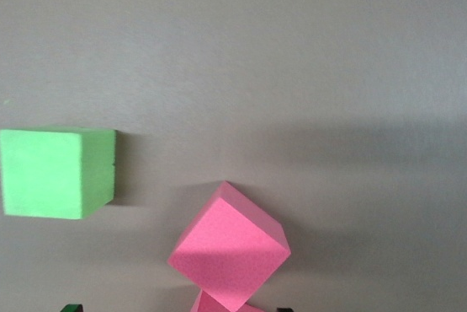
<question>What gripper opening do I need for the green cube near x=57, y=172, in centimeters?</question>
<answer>8.2cm</answer>
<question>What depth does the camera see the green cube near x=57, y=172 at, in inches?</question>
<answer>8.6in</answer>
